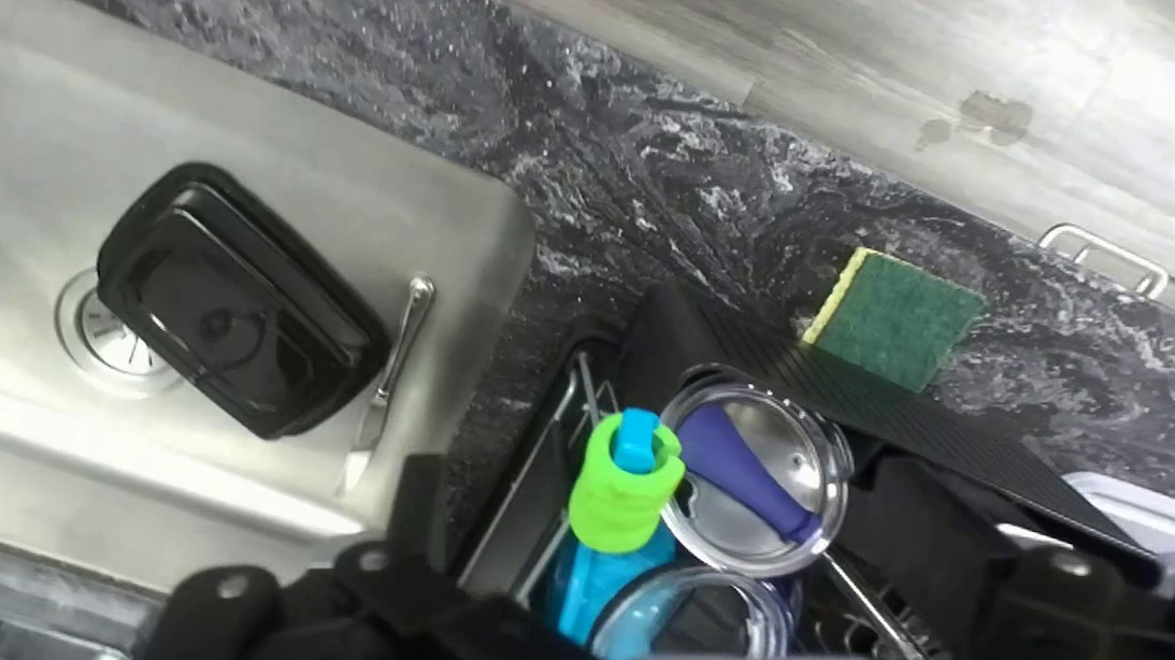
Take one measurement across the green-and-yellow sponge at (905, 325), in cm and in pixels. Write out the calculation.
Actual size ≈ 8.5 cm
Endpoints: (830, 293), (955, 347)
Size in the image = √((955 − 830)² + (347 − 293)²) = 136 px
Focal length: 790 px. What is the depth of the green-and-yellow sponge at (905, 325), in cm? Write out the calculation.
Depth = focal length × actual size ÷ size in the image = 790 × 8.5 ÷ 136 = 49.4 cm
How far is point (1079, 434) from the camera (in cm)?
53.4
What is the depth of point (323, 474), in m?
0.709
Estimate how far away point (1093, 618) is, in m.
0.099
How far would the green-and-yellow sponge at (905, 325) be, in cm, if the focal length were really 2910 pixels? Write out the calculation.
Depth = focal length × actual size ÷ size in the image = 2910 × 8.5 ÷ 136 = 181.9 cm
